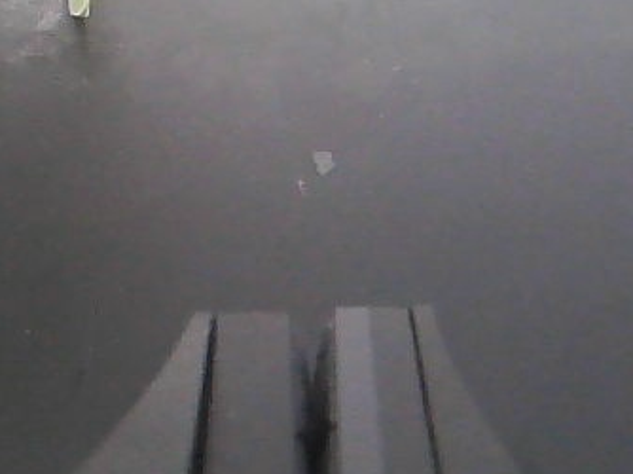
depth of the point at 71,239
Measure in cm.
about 33.1 centimeters

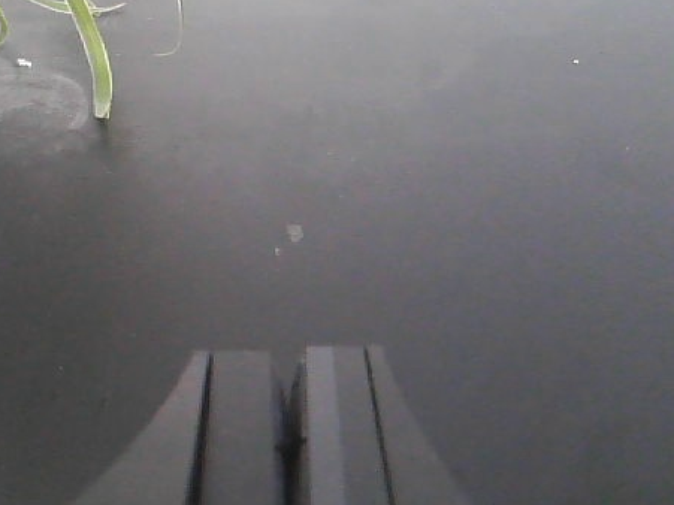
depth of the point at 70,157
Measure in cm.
about 41.4 centimeters

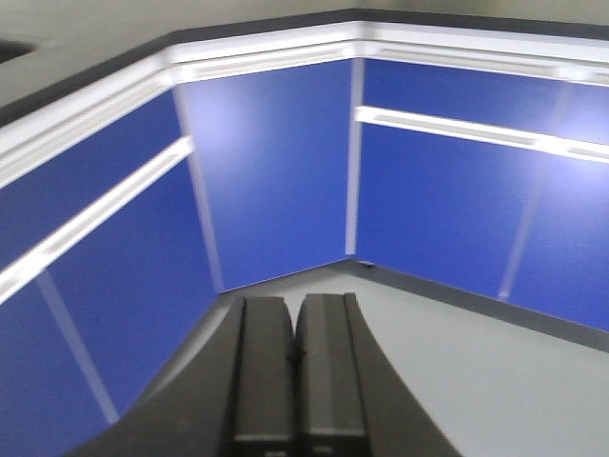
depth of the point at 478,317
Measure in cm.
about 122.6 centimeters

